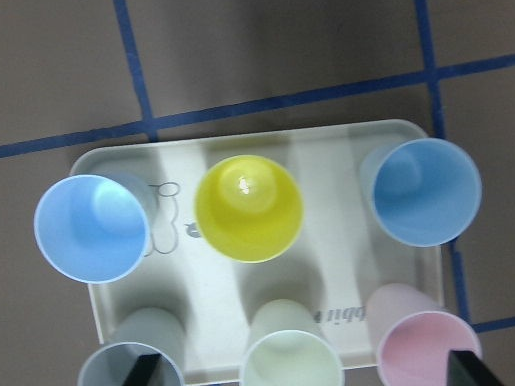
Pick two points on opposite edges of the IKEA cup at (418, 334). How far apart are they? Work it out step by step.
Physical span ≈ 6.3 cm
Edge pixels: (382, 381), (440, 307)
Apparent span = √((440 − 382)² + (381 − 307)²) = 94 px
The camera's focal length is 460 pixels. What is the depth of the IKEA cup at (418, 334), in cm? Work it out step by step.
Depth = focal length × physical span / apparent span = 460 × 6.3 / 94 = 30.8 cm
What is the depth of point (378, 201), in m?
0.35
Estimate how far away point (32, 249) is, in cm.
35.1
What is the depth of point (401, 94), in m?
0.34
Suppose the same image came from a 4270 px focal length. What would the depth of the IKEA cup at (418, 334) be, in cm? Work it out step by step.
Depth = focal length × physical span / apparent span = 4270 × 6.3 / 94 = 286.2 cm
